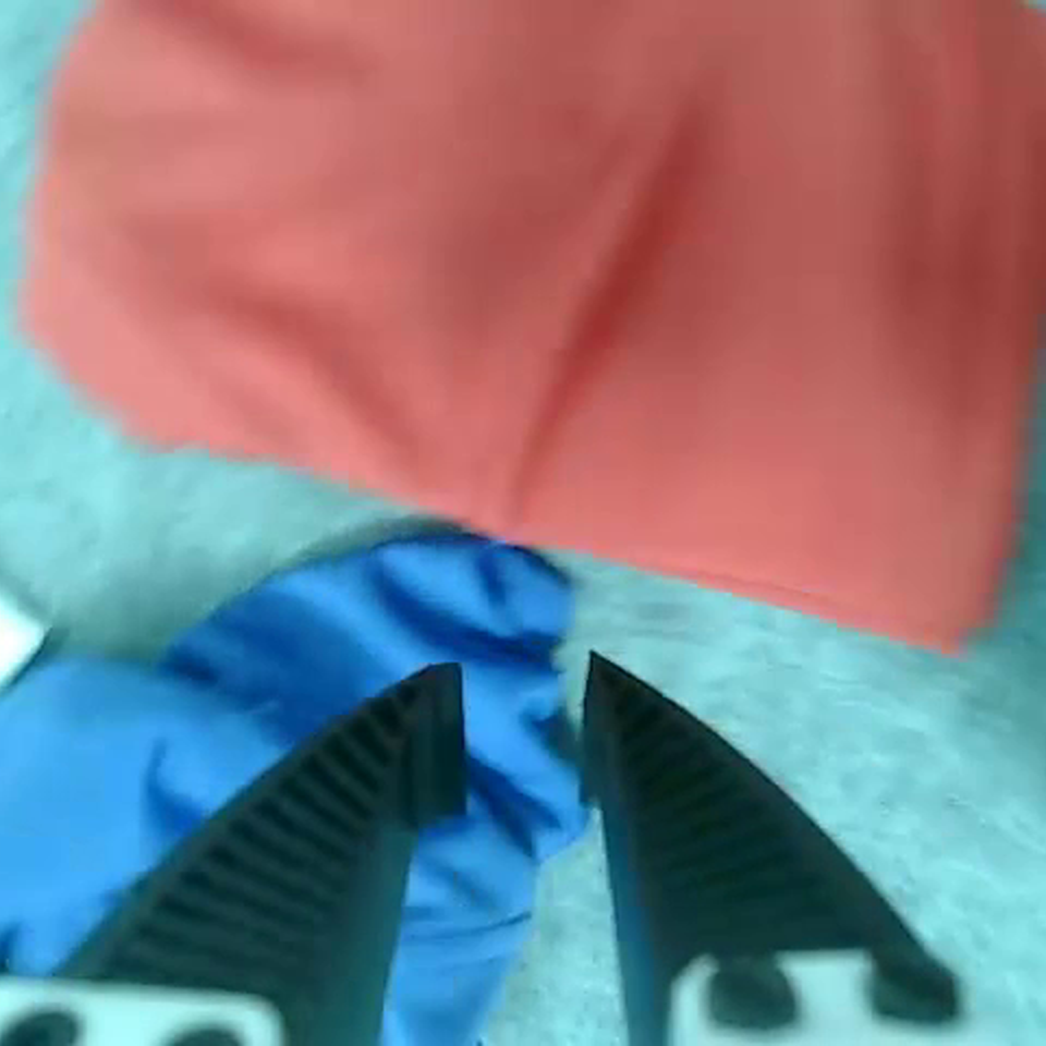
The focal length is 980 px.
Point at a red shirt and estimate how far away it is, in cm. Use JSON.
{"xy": [567, 286], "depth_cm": 19.3}
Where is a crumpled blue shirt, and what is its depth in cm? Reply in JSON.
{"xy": [221, 763], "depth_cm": 20.1}
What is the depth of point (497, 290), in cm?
19.7
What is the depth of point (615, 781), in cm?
10.8
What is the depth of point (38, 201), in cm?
21.1
